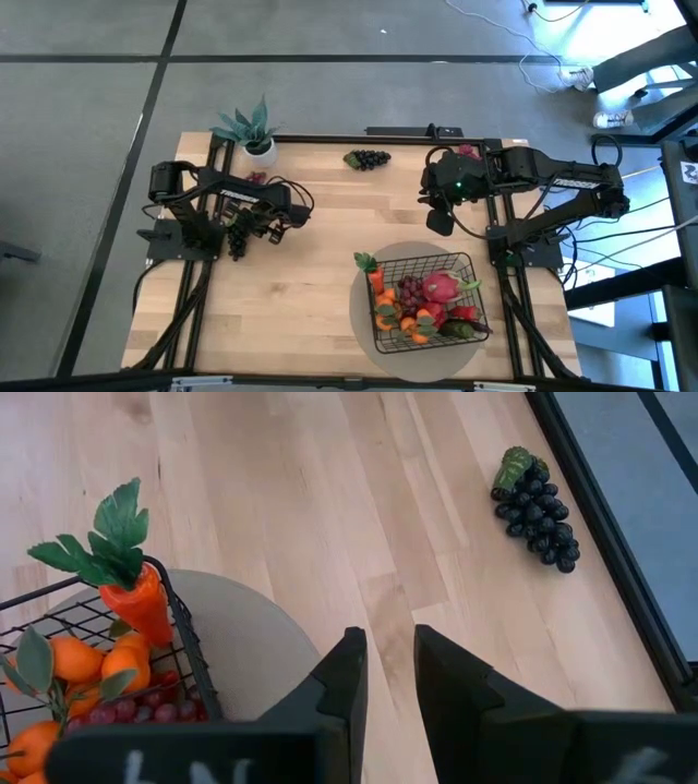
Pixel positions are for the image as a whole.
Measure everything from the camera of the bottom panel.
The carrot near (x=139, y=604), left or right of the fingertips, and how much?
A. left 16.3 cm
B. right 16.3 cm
A. left 16.3 cm
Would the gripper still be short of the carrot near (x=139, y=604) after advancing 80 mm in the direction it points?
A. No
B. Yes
B. Yes
